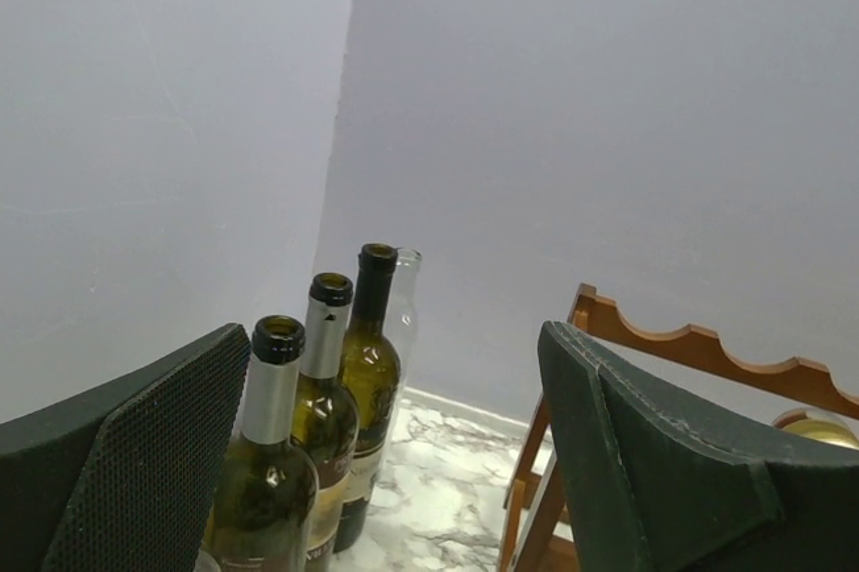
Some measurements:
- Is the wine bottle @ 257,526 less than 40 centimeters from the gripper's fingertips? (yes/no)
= yes
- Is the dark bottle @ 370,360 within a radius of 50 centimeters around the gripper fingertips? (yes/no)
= yes
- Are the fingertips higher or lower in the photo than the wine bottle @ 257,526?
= higher
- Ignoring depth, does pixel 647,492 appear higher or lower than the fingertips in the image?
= lower
